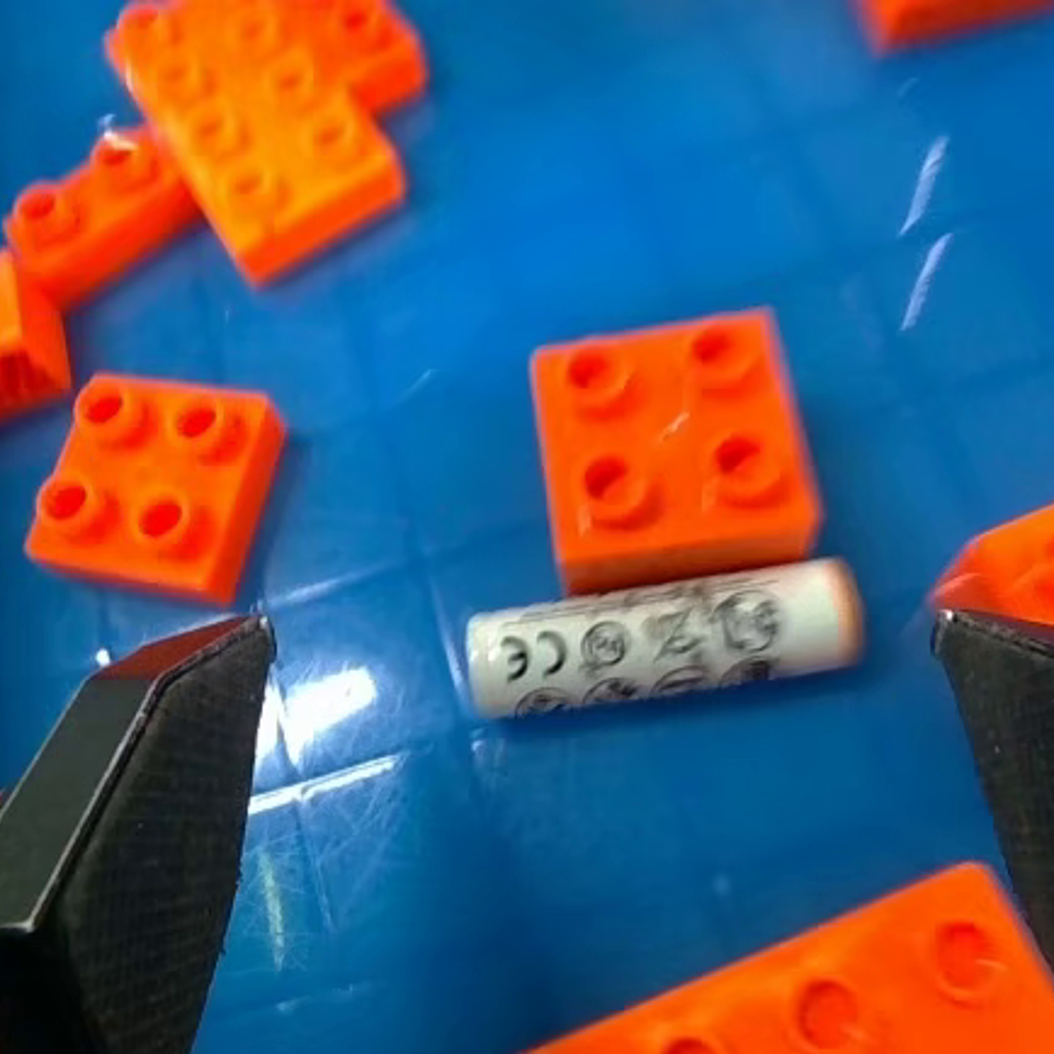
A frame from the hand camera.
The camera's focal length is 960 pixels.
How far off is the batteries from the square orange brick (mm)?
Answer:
27 millimetres.
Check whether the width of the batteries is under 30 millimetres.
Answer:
Yes.
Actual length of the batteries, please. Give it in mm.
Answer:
50 millimetres.
